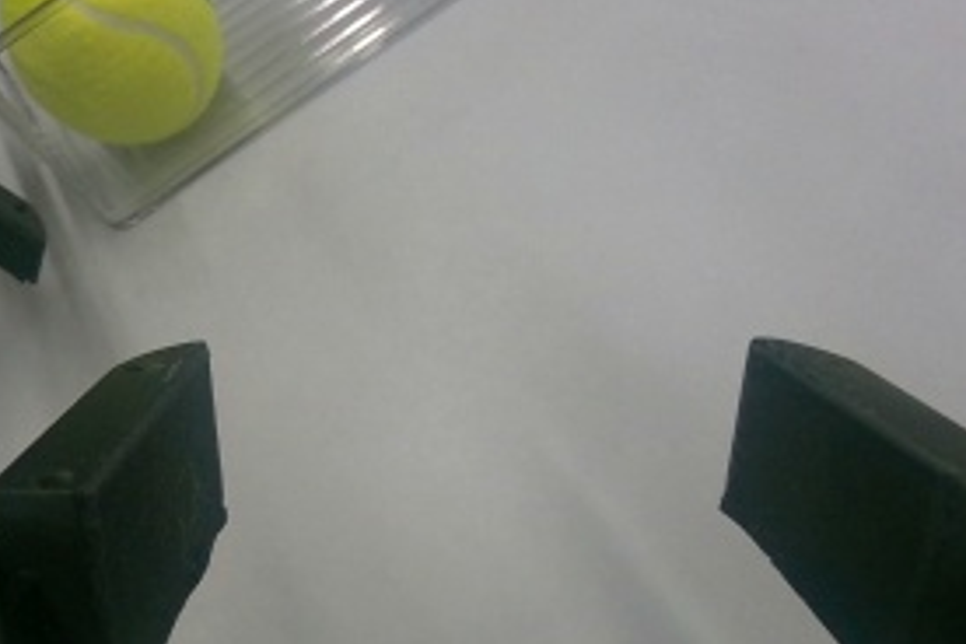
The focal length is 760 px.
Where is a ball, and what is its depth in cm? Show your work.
Pixel: (117, 50)
Edges: (15, 66), (222, 66)
Size in pixels = 222 - 15 = 207 px
Actual size ~ 6.2 cm
Depth = focal length * actual size / size in pixels = 760 * 6.2 / 207 = 22.8 cm
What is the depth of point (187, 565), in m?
0.091
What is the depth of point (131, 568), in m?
0.077
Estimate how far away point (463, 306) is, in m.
0.212
